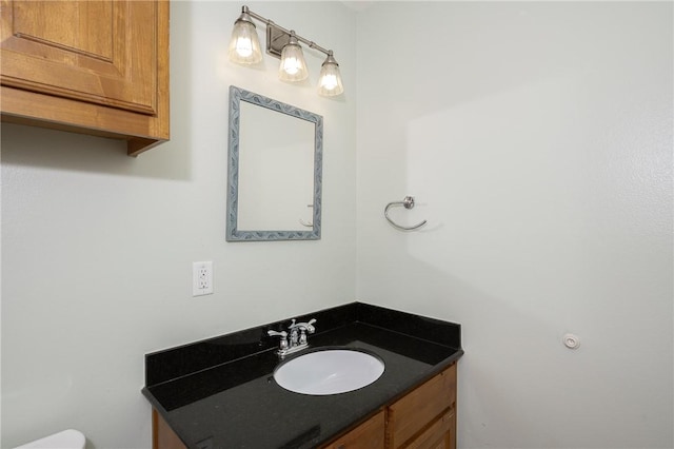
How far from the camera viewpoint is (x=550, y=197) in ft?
4.20

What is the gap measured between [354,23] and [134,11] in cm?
140

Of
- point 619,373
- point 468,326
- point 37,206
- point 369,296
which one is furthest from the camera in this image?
point 369,296

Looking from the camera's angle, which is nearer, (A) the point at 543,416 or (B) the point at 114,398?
(B) the point at 114,398

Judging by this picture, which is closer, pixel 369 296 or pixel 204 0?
pixel 204 0

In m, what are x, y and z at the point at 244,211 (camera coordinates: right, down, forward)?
(-0.39, -0.06, 1.39)

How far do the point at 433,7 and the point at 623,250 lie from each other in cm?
135

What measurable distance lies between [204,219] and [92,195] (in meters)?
0.36

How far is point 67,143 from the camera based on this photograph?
97 centimetres

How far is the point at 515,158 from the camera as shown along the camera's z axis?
53.6 inches

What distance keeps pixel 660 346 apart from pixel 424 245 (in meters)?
0.89

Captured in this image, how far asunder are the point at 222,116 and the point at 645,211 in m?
1.56

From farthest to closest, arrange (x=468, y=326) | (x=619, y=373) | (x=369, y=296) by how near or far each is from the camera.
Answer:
1. (x=369, y=296)
2. (x=468, y=326)
3. (x=619, y=373)

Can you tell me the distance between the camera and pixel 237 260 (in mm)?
1372

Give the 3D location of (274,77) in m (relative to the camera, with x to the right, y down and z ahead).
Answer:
(-0.28, -0.67, 1.49)

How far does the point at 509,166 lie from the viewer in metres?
1.38

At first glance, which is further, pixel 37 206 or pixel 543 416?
pixel 543 416

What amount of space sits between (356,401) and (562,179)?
3.62 ft

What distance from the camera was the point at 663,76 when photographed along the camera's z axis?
1074 millimetres

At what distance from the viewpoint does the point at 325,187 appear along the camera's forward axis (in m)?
1.75

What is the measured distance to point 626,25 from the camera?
3.72ft

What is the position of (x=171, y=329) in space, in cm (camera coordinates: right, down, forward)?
(-60, 38, 118)

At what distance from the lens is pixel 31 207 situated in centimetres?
92
